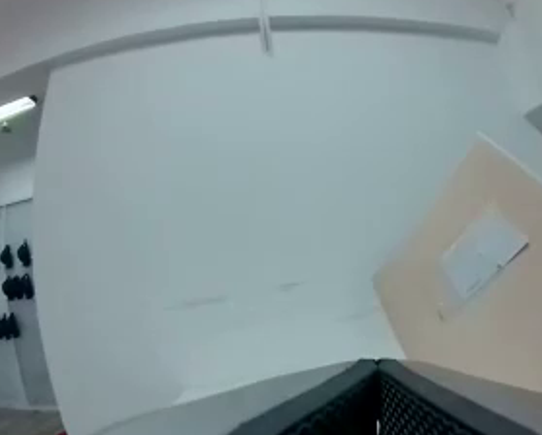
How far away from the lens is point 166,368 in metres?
0.992

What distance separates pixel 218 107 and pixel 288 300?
2.533ft

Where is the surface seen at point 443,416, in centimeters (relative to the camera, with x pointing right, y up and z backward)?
(4.3, -5.6, -6.1)

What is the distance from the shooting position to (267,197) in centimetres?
107.3

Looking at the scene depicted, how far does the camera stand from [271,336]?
979mm

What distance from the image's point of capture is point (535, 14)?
0.971m

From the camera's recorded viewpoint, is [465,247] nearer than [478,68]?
Yes

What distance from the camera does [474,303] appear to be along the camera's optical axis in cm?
21.5

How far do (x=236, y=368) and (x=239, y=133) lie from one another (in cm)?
83.6

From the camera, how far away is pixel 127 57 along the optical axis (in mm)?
1253

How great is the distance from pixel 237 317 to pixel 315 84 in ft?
3.089

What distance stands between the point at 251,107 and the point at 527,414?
3.977 feet

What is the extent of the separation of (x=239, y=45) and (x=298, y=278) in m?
1.005

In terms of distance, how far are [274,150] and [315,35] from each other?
0.600 metres

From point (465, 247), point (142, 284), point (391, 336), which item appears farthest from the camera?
point (142, 284)

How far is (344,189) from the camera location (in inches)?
41.56

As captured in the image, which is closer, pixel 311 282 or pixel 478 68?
pixel 311 282

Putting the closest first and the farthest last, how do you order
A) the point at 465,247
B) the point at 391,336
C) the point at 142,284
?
the point at 465,247, the point at 391,336, the point at 142,284

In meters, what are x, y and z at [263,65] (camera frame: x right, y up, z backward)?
(-0.060, 0.635, -1.190)

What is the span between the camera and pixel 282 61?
3.897 ft

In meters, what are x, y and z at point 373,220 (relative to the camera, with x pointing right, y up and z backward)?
(0.369, -0.011, -1.025)

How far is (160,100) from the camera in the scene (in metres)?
1.189
